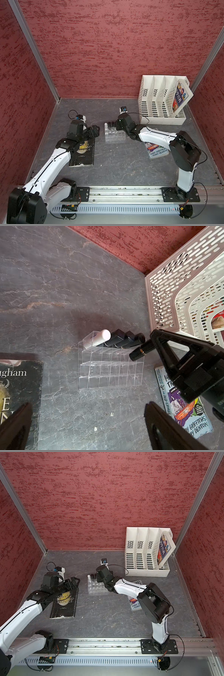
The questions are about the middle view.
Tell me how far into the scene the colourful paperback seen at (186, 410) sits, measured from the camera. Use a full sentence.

The range from the camera to the colourful paperback seen at (186, 410) is 41.8 cm.

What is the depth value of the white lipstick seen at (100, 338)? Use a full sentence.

The white lipstick seen at (100, 338) sits 20.9 cm from the camera.

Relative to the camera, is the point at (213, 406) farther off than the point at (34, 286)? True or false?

False.

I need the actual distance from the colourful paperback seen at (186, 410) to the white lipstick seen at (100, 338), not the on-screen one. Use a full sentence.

The straight-line distance between the colourful paperback seen at (186, 410) and the white lipstick seen at (100, 338) is 36.9 cm.

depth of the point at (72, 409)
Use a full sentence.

In camera coordinates, the point at (72, 409) has a depth of 23.3 cm.

